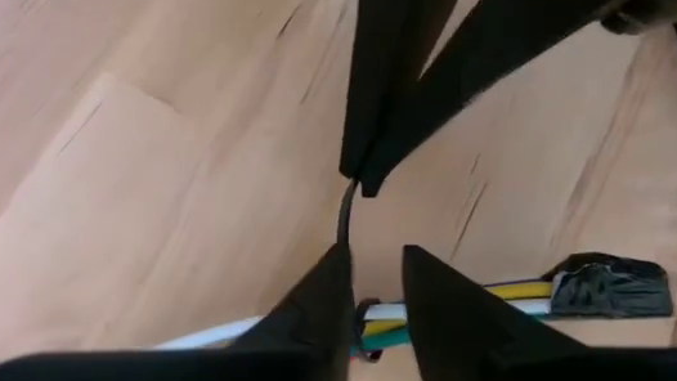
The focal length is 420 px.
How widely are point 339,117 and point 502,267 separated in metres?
0.084

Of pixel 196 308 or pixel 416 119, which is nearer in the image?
pixel 416 119

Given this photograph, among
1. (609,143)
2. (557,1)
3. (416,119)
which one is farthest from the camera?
(609,143)

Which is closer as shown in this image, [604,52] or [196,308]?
[196,308]

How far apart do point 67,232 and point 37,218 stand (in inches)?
0.40

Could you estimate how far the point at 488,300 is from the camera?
2.84 inches

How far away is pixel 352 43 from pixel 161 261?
0.340 ft

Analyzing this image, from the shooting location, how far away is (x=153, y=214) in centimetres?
14.0

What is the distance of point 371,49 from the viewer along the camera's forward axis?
0.303 feet

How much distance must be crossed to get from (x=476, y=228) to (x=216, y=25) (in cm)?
12.2

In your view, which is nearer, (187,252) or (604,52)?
(187,252)

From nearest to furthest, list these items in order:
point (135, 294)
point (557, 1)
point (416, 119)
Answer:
1. point (557, 1)
2. point (416, 119)
3. point (135, 294)

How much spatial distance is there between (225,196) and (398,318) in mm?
72

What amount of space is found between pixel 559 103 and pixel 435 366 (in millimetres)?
136

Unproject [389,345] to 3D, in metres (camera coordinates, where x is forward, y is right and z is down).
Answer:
(0.140, 0.017, 0.052)

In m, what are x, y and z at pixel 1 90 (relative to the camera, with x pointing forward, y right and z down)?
(0.136, -0.110, -0.033)

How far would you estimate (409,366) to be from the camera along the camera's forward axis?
14.9 centimetres

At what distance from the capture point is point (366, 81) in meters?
0.097

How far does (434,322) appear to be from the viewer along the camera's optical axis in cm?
7.7

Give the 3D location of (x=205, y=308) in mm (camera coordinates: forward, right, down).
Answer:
(140, -45, 39)

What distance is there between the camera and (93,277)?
0.443 feet

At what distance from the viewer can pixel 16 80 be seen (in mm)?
137

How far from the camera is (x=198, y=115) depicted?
0.146m
